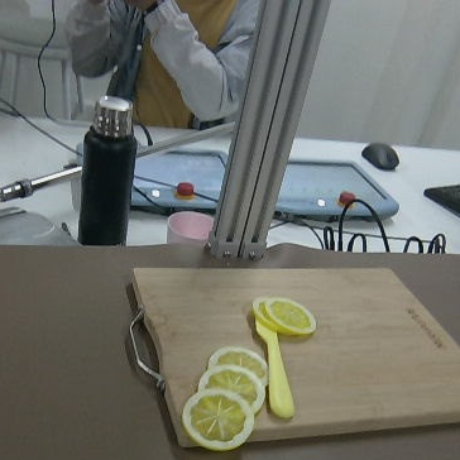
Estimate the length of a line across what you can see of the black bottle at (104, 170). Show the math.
Actual size ≈ 6.7 cm
Endpoints: (83, 169), (133, 173)
Apparent size = √((133 - 83)² + (173 - 169)²) = 50 px
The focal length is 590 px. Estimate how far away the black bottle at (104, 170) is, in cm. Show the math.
Distance from the camera = focal length × actual size / apparent size = 590 × 6.7 / 50 = 79.1 cm
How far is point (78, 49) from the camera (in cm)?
138.2
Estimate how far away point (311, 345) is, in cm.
58.4
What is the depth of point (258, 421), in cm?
48.9
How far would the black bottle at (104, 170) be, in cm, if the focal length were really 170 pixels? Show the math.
Distance from the camera = focal length × actual size / apparent size = 170 × 6.7 / 50 = 22.8 cm
